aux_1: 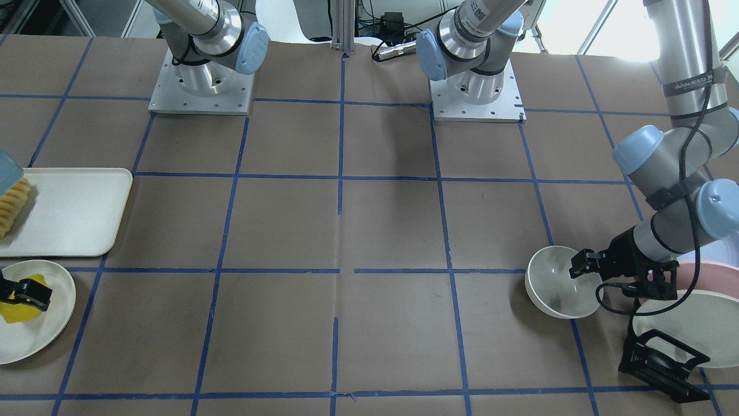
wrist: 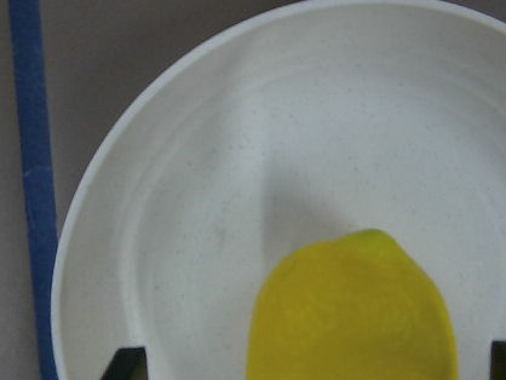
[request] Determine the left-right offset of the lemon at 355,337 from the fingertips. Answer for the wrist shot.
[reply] right 1.4 cm
